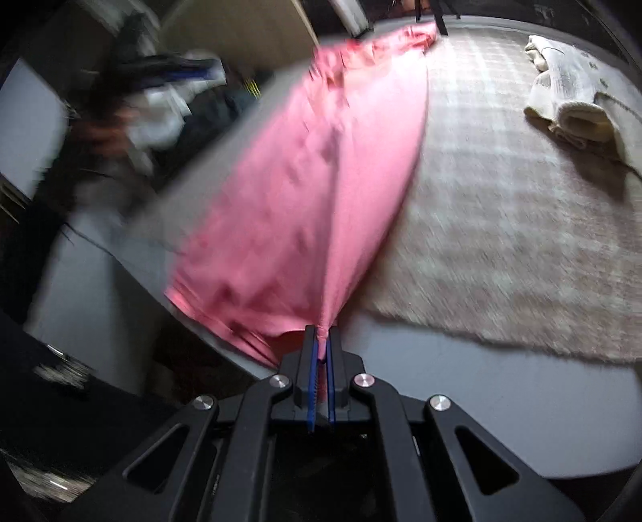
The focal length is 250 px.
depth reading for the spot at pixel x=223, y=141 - 18.1 inches
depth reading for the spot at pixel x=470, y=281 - 5.5 inches
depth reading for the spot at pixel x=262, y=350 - 6.3 inches
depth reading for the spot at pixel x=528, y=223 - 5.0 inches
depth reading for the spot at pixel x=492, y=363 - 4.4 inches
